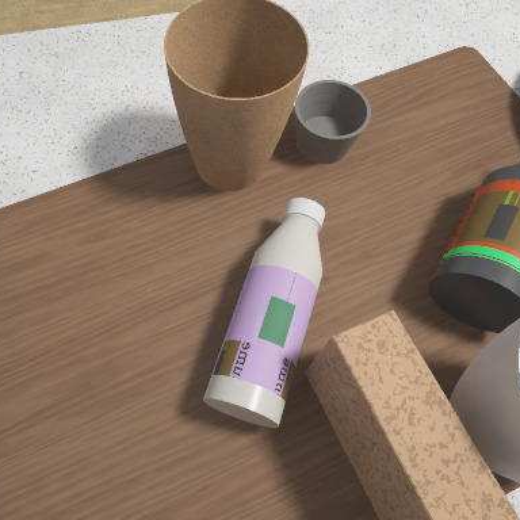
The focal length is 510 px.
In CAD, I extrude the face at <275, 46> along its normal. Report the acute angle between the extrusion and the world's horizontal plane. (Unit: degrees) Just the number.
5
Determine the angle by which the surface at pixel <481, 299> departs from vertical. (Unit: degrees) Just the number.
0
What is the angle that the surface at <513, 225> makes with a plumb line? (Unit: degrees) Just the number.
75
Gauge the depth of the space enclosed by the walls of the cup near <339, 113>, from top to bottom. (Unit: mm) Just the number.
34
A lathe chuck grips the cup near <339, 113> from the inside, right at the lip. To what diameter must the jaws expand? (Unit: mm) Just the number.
54
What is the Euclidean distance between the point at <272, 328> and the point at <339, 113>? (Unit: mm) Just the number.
216
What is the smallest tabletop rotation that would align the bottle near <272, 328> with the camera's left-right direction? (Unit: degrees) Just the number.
73
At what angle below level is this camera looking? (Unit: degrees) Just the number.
64
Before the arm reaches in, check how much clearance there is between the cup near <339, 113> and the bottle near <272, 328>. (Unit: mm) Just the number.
56
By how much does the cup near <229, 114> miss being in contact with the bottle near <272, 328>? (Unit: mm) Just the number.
35
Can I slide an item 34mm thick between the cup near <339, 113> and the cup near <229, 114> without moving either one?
no
